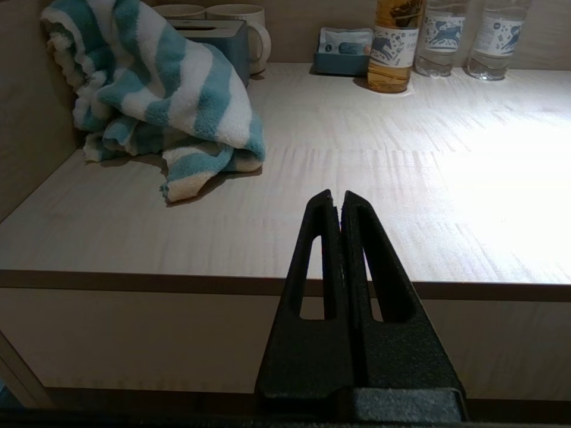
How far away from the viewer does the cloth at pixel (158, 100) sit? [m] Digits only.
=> 0.391
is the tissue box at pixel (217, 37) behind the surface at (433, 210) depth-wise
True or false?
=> true
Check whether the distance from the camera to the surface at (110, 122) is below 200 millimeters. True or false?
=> false
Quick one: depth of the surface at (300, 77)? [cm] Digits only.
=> 64.1
